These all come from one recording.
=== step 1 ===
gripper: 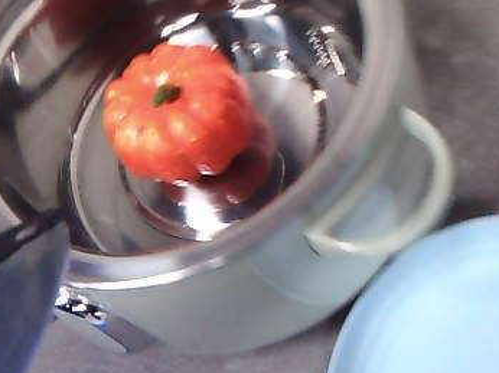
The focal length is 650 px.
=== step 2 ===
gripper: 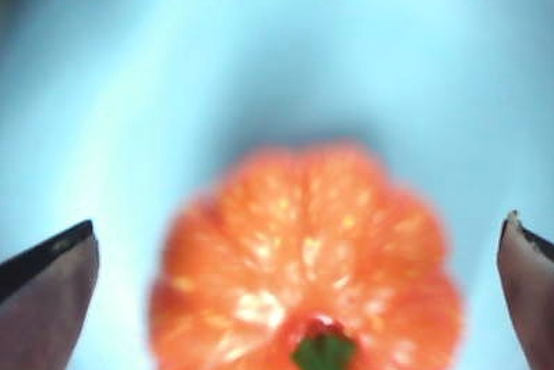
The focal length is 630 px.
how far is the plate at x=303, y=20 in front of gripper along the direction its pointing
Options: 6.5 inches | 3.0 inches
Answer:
3.0 inches
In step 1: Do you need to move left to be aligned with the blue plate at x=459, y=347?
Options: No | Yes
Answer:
No
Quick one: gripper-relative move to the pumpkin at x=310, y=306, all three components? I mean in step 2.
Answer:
right by 0.1 inches, down by 0.6 inches, back by 0.1 inches
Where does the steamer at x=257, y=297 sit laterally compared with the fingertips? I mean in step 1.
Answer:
left by 0.7 inches
